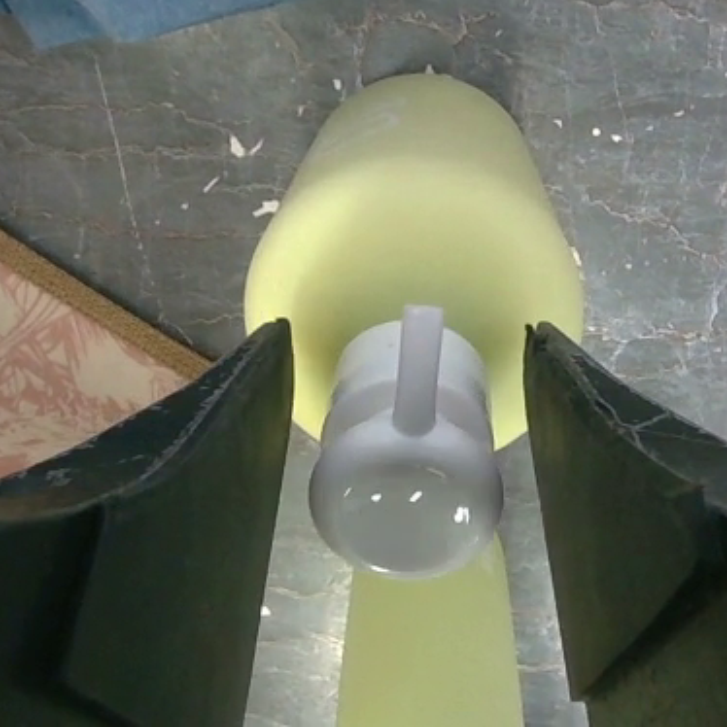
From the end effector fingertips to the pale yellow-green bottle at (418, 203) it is 3 centimetres.
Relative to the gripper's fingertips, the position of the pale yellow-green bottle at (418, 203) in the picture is higher.
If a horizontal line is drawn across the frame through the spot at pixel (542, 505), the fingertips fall above it.
